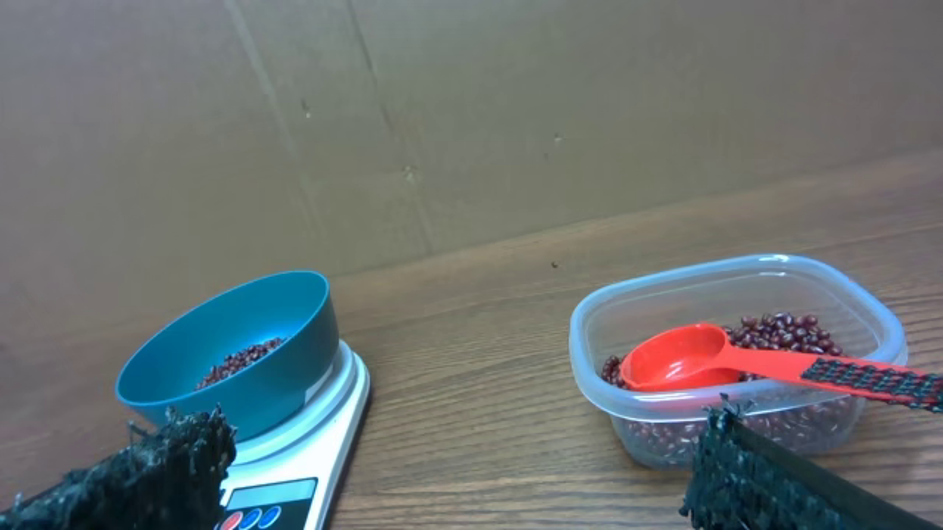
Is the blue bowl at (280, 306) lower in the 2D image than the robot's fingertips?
No.

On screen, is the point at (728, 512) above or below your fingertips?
Below.

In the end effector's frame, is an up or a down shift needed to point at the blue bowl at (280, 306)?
Down.

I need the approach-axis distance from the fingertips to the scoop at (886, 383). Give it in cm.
8 centimetres.

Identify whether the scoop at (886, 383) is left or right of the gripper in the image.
Right.

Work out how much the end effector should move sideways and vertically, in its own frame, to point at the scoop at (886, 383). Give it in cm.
16 centimetres right, 5 centimetres down.

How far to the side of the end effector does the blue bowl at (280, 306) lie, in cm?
18 centimetres left.

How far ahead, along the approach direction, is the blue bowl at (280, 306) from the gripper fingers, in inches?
13 inches.

